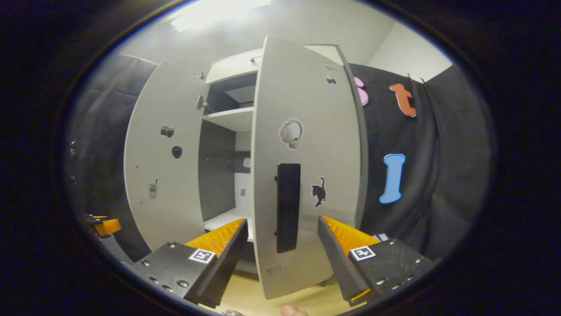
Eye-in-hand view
From the viewpoint of this photo, the point at column 203, row 67 is 41.6 cm away.
The point at column 374, row 74 has a depth from the camera of 57.0 cm.
The camera depth at the point at column 342, row 69 is 30.6 cm.
